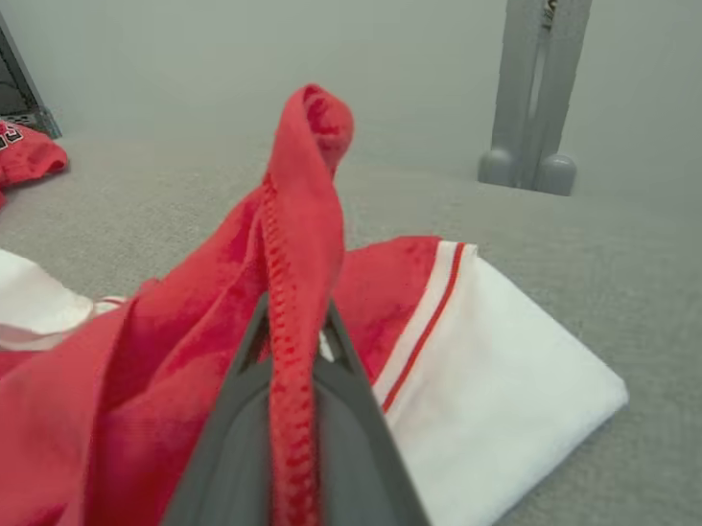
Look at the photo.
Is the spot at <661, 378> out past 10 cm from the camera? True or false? true
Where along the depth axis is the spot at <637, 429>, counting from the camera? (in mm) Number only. 185
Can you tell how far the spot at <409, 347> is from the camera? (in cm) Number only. 20.9
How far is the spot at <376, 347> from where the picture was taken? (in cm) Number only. 20.8
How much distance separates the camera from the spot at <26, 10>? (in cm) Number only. 81.7
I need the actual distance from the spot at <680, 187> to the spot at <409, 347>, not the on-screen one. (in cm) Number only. 48.9
